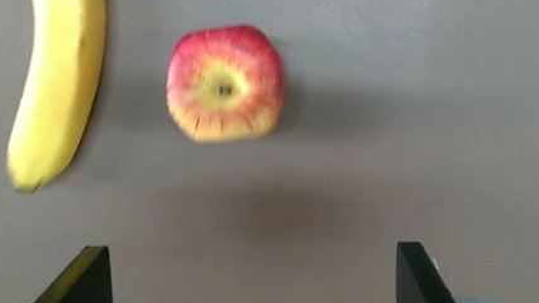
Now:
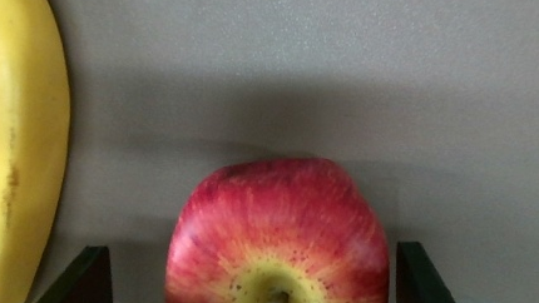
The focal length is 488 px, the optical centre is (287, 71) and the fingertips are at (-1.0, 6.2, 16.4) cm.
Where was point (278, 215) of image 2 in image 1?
[221, 41]
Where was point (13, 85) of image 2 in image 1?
out of view
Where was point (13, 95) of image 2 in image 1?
out of view
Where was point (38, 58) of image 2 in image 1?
out of view
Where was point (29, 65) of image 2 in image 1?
out of view
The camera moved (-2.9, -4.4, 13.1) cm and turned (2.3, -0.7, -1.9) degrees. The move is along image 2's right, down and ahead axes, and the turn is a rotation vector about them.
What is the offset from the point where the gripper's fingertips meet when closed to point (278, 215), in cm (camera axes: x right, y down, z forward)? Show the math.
In image 1: (221, 41)
Lens distortion: small
Without the rotation = (221, 41) rotated by (-2.3, 0.7, 1.9) degrees = (228, 59)
Shift in y = 59 − 215 = -156 px
Pixels from centre = 59 − 71 = -12 px
Depth = (focal length × move down − pixels from centre × move ahead) / shift = (488 × (-4.4) − (-12) × 13.1) / (-156) = (-2147.2 − (-157.2)) / (-156) = -1990 / (-156) = 12.8 cm
Right of the camera = (x − centre x) × depth / focal length = (278 − 287) × 12.8 / 488 = -0.2 cm
Down from the camera = (y − centre y) × depth / focal length = (215 − 71) × 12.8 / 488 = 3.8 cm
Offset = (right, down, depth) − fingertips = (-0.2, 3.8, 12.8) − (-1.0, 6.2, 16.4) = (0.8, -2.4, -3.6) cm
Between the fingers? no
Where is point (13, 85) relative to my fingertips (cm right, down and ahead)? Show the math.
In image 1: out of view, so can't triangulate
Depth by eye ≈ 15.5 cm
Right of the camera = (x − centre x) × depth / focal length = (13 − 287) × 15.5 / 488 = -8.7 cm
Down from the camera = (y − centre y) × depth / focal length = (85 − 71) × 15.5 / 488 = 0.4 cm
Offset = (right, down, depth) − fingertips = (-8.7, 0.4, 15.5) − (-1.0, 6.2, 16.4) = (-7.7, -5.8, -0.9) cm
Between the fingers? no
